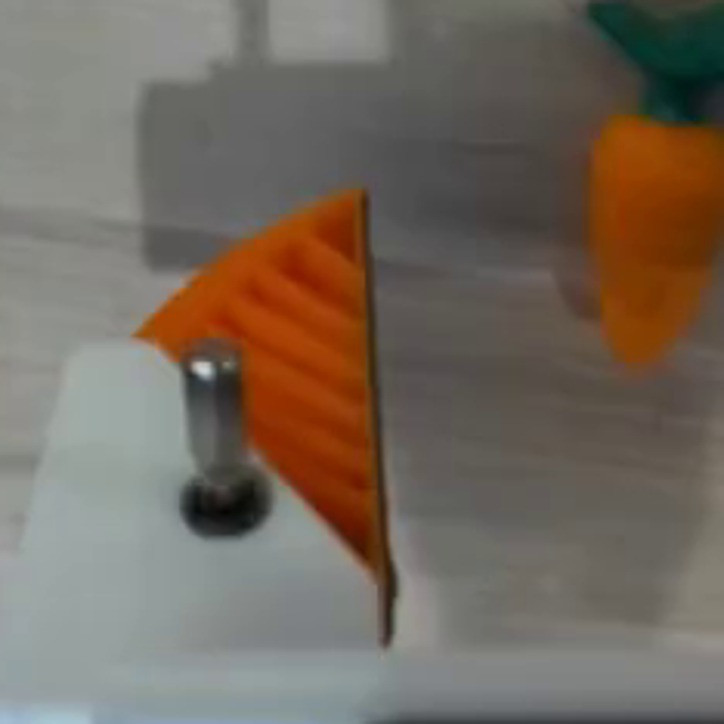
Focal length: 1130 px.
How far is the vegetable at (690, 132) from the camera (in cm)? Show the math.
Actual span ≈ 5.9 cm
Opposite edges: (689, 12), (693, 312)
Span in pixels = √((693 - 689)² + (312 - 12)²) = 300 px
Depth = focal length · actual span / span in pixels = 1130 · 5.9 / 300 = 22.2 cm
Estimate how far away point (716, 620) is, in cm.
27.7
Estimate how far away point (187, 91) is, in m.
0.23
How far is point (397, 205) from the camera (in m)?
0.23
